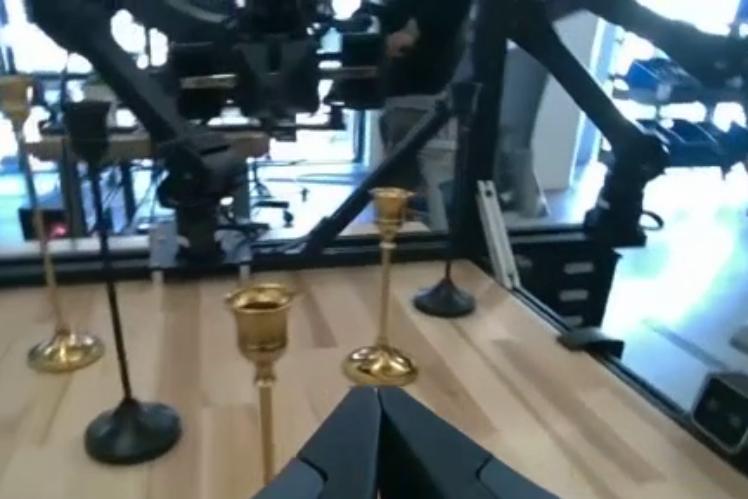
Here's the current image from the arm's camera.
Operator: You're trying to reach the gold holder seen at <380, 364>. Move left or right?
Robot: right
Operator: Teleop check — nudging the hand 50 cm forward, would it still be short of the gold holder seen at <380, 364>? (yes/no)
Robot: no
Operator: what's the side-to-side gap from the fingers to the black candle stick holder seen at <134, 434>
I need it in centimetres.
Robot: left: 15.4 cm
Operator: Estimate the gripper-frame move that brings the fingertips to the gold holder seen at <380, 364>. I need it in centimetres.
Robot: right: 3.7 cm, then down: 16.1 cm, then forward: 37.3 cm
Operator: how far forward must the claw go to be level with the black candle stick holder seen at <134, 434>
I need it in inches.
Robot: 10.3 in
